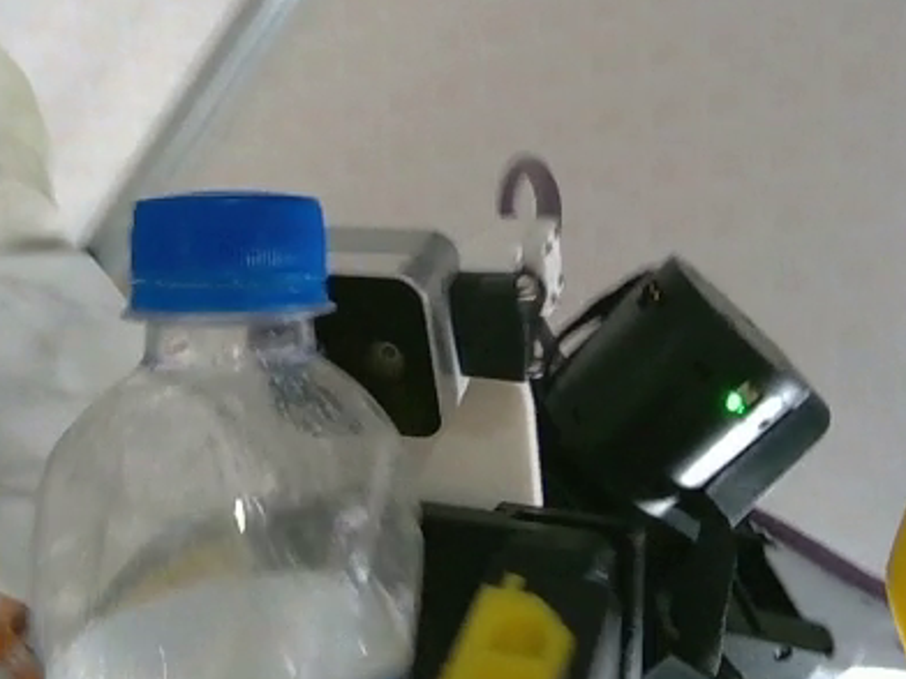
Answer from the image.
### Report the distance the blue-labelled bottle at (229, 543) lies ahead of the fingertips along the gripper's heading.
0.8 in

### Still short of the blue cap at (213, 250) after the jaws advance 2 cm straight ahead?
Yes

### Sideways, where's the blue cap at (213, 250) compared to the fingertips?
1.3 in to the left

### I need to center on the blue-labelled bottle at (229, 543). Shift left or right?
Left

